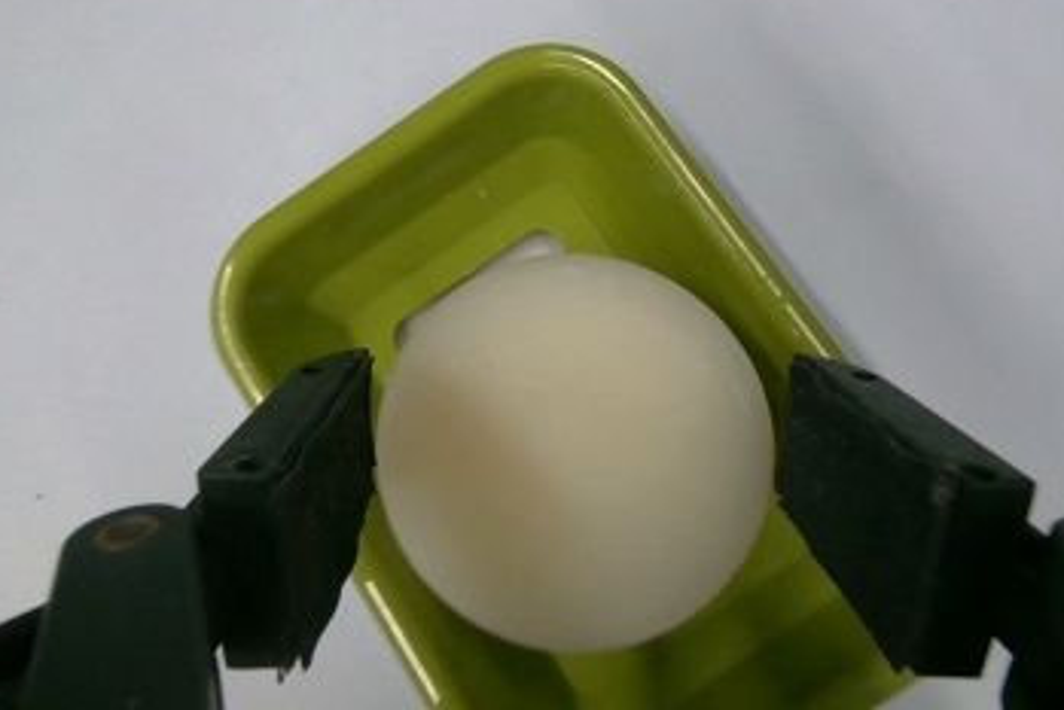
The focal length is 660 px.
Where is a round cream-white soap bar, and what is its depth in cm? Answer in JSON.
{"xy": [577, 428], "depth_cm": 9.9}
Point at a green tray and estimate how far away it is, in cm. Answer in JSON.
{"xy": [541, 153], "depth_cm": 14.0}
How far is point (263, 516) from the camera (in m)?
0.064
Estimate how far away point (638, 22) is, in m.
0.155
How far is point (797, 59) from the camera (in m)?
0.150
